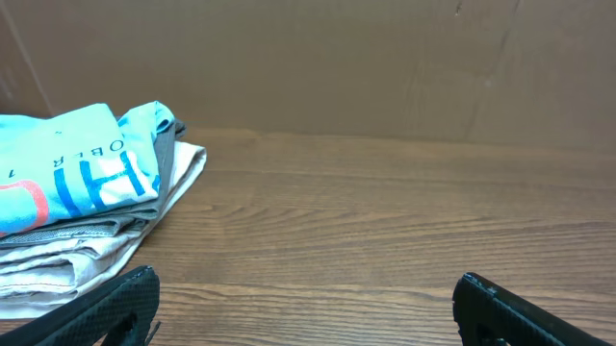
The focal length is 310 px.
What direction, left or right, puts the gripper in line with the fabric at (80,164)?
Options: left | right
left
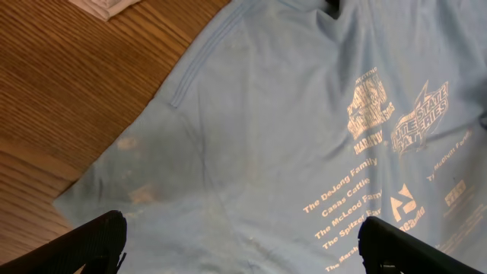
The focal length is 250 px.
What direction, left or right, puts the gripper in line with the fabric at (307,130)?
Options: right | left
right
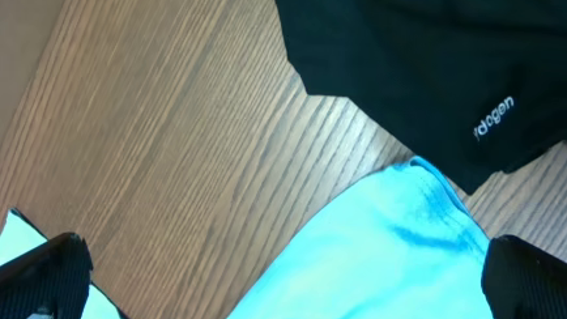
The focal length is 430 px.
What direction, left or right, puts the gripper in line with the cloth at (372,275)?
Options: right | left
right
